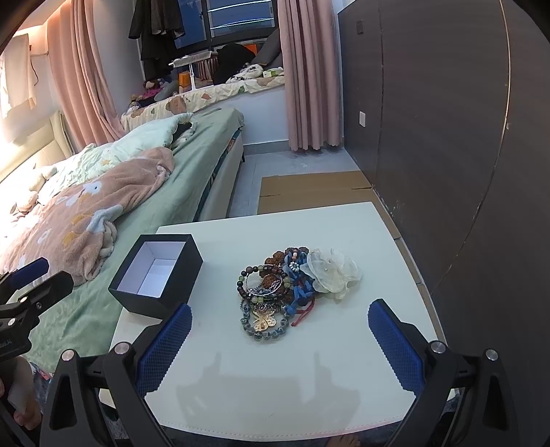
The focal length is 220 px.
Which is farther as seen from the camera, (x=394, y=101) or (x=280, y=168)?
(x=280, y=168)

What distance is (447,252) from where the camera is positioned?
22.95 inches

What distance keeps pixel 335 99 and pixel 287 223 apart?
148.1 centimetres

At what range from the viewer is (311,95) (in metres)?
1.426

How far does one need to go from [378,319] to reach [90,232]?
1.803ft

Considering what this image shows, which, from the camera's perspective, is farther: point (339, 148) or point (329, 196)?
point (339, 148)

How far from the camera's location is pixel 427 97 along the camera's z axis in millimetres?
563

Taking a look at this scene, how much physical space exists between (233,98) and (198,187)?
3.990ft

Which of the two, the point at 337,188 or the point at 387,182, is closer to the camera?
the point at 387,182

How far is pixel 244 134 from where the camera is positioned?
1.768 metres

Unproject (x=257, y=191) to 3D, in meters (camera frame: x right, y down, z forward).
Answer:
(-0.110, -0.202, 1.393)

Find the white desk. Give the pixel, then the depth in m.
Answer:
(279, 388), 0.192 m

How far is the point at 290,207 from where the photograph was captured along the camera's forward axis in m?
1.213

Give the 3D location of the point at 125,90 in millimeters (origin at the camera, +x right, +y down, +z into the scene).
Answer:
(-1576, -1431, 1648)

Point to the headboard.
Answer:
(58, 133)

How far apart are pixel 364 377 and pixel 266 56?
6.965 feet

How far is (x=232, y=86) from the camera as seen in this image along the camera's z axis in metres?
1.513

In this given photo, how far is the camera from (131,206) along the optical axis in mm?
528

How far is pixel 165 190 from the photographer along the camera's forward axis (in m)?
0.600
